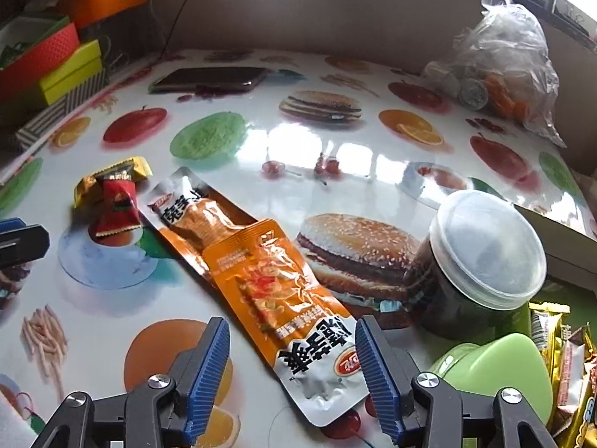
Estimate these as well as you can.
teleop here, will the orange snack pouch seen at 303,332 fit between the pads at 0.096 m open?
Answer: yep
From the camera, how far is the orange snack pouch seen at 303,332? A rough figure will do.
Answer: 0.15 m
